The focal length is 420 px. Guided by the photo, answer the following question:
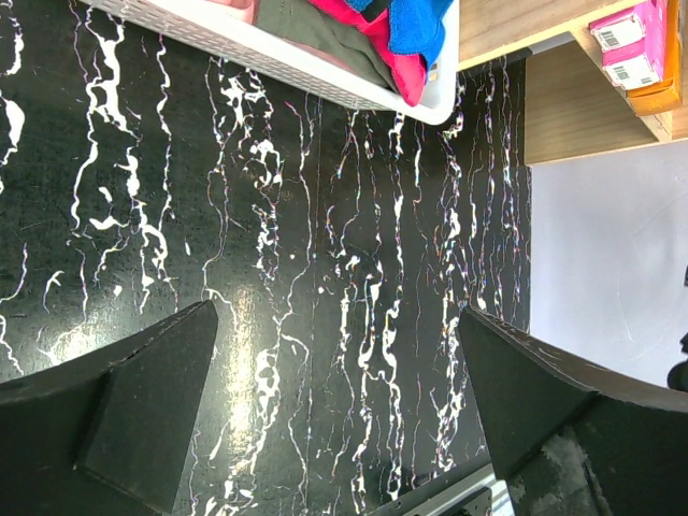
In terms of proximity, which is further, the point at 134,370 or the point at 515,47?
the point at 515,47

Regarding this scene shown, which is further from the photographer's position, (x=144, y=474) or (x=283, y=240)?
(x=283, y=240)

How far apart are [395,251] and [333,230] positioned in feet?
0.330

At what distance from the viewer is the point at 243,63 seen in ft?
1.171

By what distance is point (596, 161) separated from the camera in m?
0.738

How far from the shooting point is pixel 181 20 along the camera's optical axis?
10.72 inches

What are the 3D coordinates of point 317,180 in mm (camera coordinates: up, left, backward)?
(83, 28, -423)

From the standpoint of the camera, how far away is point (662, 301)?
26.29 inches

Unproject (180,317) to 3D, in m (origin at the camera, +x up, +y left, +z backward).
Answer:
(-0.017, 0.049, -0.125)

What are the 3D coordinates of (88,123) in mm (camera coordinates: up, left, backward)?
(95, 176, -284)

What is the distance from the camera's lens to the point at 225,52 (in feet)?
1.078

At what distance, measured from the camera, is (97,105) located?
288 millimetres

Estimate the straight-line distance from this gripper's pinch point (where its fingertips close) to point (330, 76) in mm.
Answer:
210

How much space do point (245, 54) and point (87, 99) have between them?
117mm

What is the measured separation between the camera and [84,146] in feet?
0.927

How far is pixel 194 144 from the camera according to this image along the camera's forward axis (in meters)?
0.335

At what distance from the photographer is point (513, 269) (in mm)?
722

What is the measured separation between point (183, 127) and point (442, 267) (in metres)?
0.375

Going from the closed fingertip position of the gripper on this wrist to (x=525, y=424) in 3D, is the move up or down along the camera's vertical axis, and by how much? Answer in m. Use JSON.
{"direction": "down", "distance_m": 0.019}

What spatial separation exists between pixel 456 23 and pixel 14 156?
1.258ft

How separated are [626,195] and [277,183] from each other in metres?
0.625

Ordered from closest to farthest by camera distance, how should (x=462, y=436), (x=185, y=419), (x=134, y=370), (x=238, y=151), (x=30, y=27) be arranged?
(x=134, y=370) < (x=185, y=419) < (x=30, y=27) < (x=238, y=151) < (x=462, y=436)

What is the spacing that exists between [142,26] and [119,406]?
31.4 centimetres

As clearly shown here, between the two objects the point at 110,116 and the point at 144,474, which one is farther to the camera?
the point at 110,116

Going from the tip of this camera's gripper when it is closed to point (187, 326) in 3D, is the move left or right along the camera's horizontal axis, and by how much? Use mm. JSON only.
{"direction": "left", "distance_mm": 44}

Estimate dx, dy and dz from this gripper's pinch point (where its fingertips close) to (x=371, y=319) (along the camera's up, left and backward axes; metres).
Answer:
(-0.046, -0.031, -0.328)

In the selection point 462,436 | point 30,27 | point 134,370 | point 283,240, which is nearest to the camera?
point 134,370
